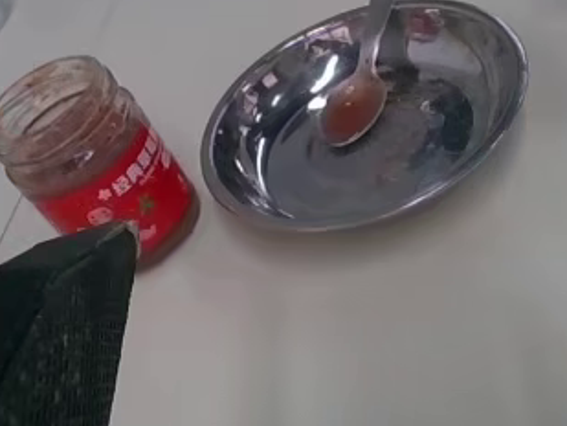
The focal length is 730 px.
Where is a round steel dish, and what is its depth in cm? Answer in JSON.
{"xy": [455, 72], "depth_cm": 31.4}
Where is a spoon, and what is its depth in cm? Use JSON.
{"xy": [353, 109], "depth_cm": 32.2}
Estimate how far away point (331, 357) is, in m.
0.246
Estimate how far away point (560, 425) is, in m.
0.201
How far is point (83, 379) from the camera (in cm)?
7.9
